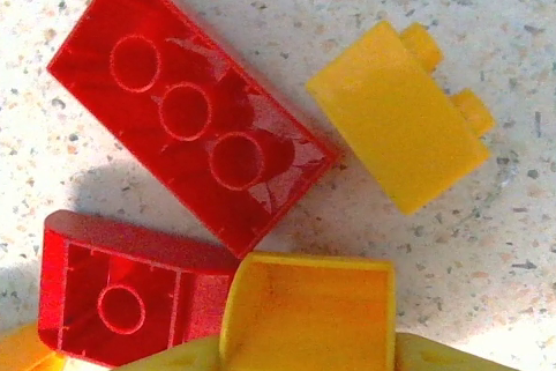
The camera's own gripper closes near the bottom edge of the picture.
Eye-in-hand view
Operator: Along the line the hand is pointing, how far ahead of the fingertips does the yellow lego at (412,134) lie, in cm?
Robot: 1.0 cm
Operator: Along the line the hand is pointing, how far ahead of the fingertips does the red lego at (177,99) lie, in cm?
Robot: 3.2 cm
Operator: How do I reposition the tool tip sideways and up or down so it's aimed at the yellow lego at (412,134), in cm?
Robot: 1.9 cm right / 4.5 cm up
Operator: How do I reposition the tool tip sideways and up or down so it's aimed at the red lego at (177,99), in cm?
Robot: 2.9 cm left / 4.6 cm up
